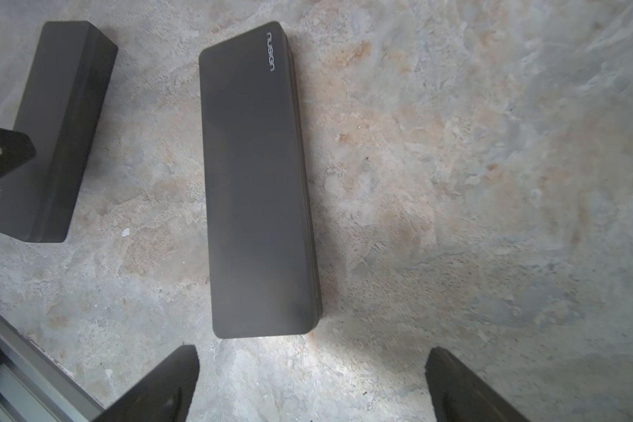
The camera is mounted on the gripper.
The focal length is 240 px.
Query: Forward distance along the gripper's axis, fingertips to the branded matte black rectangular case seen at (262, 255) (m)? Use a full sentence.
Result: Counting only the direction the gripper points, the branded matte black rectangular case seen at (262, 255) is ahead of the jaw tips by 0.069 m.
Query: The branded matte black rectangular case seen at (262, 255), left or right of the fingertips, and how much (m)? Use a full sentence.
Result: For the fingers to line up with the branded matte black rectangular case seen at (262, 255), the hand should shift 0.038 m to the left.
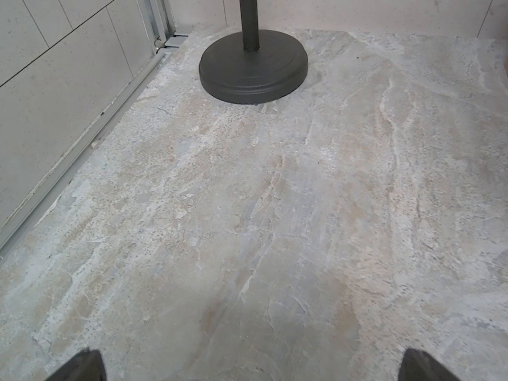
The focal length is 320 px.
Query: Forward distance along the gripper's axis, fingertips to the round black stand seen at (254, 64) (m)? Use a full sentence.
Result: Counting only the direction the gripper points, the round black stand seen at (254, 64) is ahead of the jaw tips by 0.265 m.
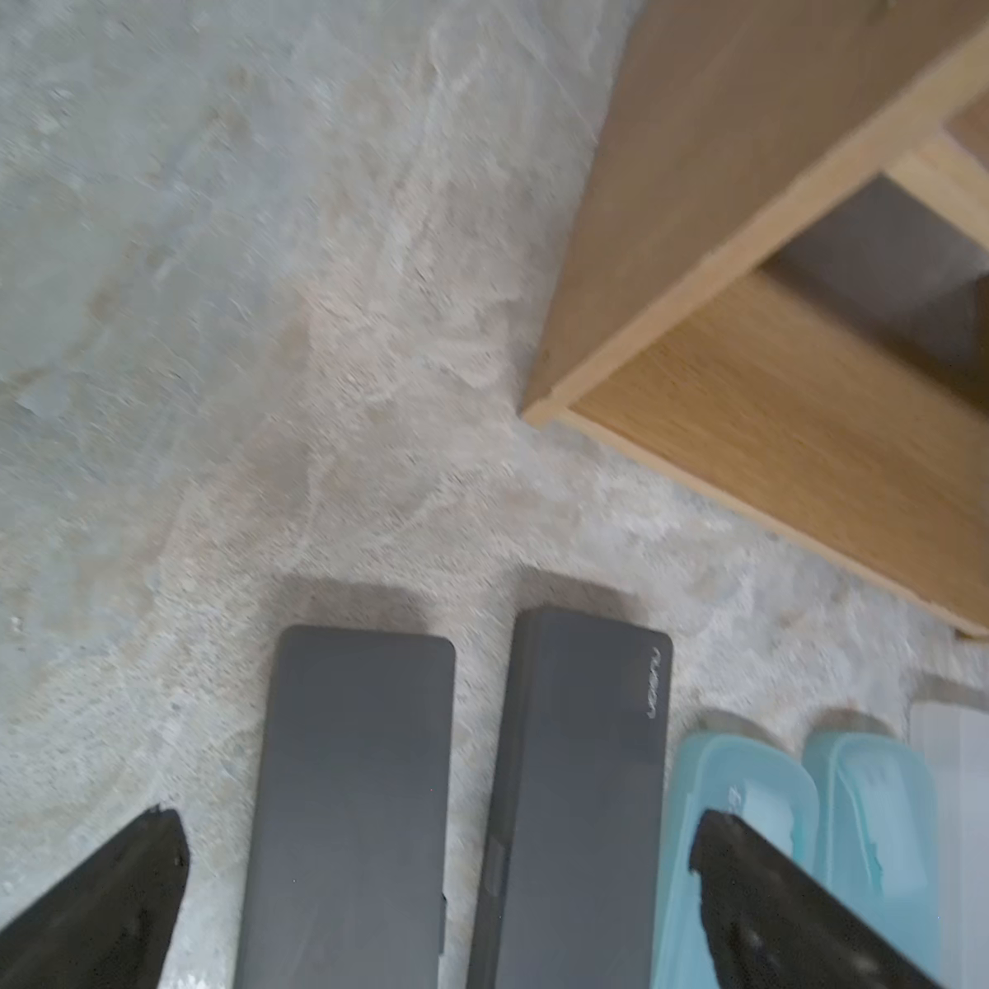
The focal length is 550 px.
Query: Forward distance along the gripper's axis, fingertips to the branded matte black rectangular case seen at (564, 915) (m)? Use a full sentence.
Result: Counting only the direction the gripper points, the branded matte black rectangular case seen at (564, 915) is ahead of the jaw tips by 0.063 m.
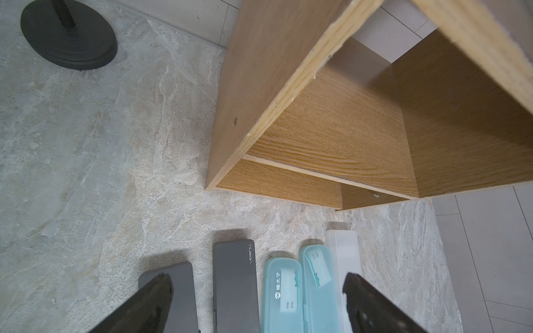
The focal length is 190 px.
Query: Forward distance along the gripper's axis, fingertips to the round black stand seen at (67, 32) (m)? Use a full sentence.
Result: Counting only the direction the gripper points, the round black stand is ahead of the jaw tips by 0.279 m.
